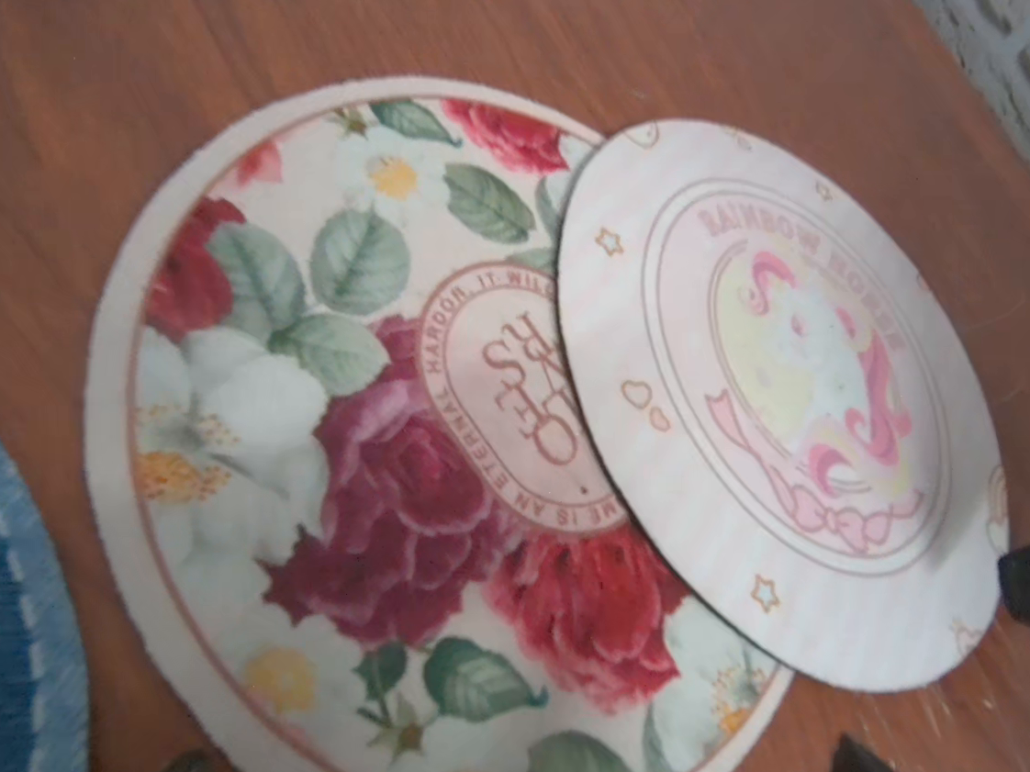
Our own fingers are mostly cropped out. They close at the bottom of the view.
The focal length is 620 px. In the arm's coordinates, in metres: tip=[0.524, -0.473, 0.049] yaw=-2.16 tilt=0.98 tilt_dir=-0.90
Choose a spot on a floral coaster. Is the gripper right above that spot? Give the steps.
Floral coaster: pixel (421, 630)
Going straight down, the gripper lands at: (472, 753)
Error right in the picture ≈ -0.012 m
Error up in the picture ≈ 0.021 m
Picture right, in the arm's axes = (cos(yaw), sin(yaw)) = (cos(-2.16), sin(-2.16)) = (-0.556, -0.831)
Picture up, in the arm's axes = (-sin(yaw), cos(yaw)) = (0.831, -0.556)
Move = error right × picture right + error up × picture up = -0.012 × (-0.556, -0.831) + 0.021 × (0.831, -0.556) = (0.024, -0.002) m
Target = tip + move = (0.524, -0.473) + (0.024, -0.002) = (0.548, -0.475) m
Length of the move = √(0.024² + (-0.002)²) = 0.024 m
Lined up (within 0.02 m)? 0.024 ≥ 0.02, so no
